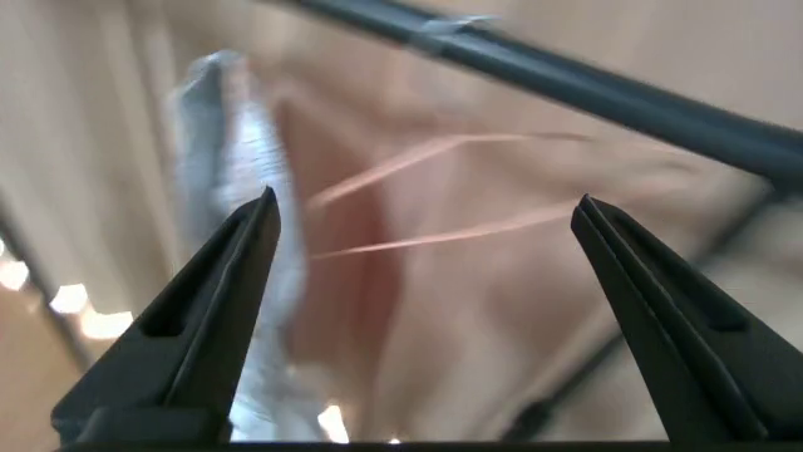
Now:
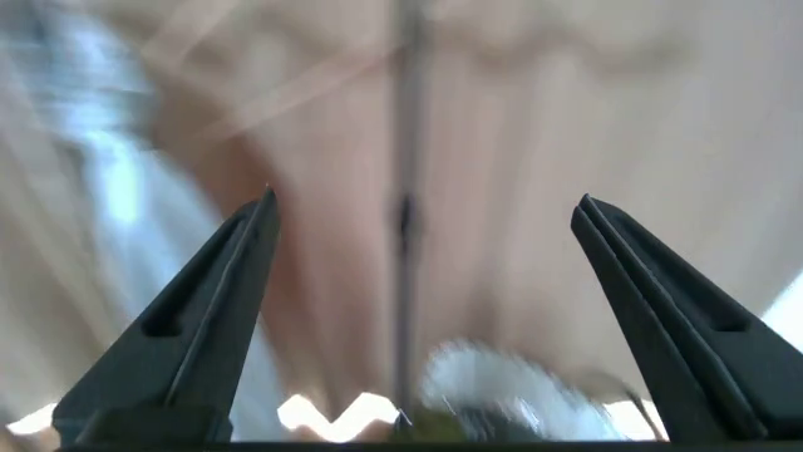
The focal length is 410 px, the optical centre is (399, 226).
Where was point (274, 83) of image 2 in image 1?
[429, 169]
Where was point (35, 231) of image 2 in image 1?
[152, 209]
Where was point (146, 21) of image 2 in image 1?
[320, 72]
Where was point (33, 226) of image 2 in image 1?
[151, 205]
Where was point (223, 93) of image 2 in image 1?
[372, 160]
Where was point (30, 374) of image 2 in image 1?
[114, 299]
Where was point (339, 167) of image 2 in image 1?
[461, 262]
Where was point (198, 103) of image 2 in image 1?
[342, 160]
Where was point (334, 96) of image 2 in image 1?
[489, 200]
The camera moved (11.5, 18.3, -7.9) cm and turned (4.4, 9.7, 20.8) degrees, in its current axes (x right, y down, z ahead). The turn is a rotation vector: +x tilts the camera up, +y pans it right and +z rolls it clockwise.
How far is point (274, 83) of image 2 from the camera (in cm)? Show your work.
Same point in image 1: (429, 169)
Lens distortion: small
Corrected for the turn = (429, 169) rotated by (-4.4, -9.7, -20.8) degrees = (344, 206)
Parallax in y = 206 - 83 = 123 px
Pixels from centre = 206 - 226 = -20 px
Depth = (focal length × move down - pixels from centre × move ahead) / parallax = (410 × 18.3 - (-20) × (-7.9)) / 123 = (7503 - 158) / 123 = 7345 / 123 = 59.7 cm
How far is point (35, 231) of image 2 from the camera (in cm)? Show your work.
Same point in image 1: (152, 209)
Lens distortion: small
Corrected for the turn = (152, 209) rotated by (-4.4, -9.7, -20.8) degrees = (62, 355)
Parallax in y = 355 - 231 = 124 px
Pixels from centre = 355 - 226 = 129 px
Depth = (focal length × move down - pixels from centre × move ahead) / parallax = (410 × 18.3 - 129 × (-7.9)) / 124 = (7503 - (-1019.1)) / 124 = 8522.1 / 124 = 68.7 cm
